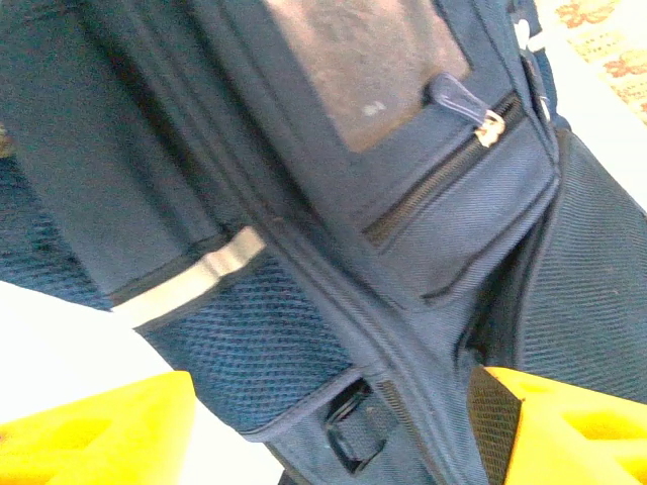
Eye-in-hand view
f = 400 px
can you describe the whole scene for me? a dark navy fabric bag, probably a backpack, fills most of the view, with a zipped pocket, mesh panels, a pale strip and a dark buckle near the bottom. the background is mostly bright white, with a bit of orange-patterned material in the top right corner. yellow gripper fingers poke in at the bottom left and right.
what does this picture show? it's a close-up of a dark navy bag with a zipper and mesh panels, seen from a gripper with yellow fingers.
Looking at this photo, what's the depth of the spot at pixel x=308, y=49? ~12.9 cm
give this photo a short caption navy bag between yellow gripper fingers
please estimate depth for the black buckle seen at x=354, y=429 ~17.4 cm
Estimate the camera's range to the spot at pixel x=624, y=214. ~23.6 cm
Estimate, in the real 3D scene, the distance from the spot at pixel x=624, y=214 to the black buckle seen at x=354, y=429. ~20.5 cm
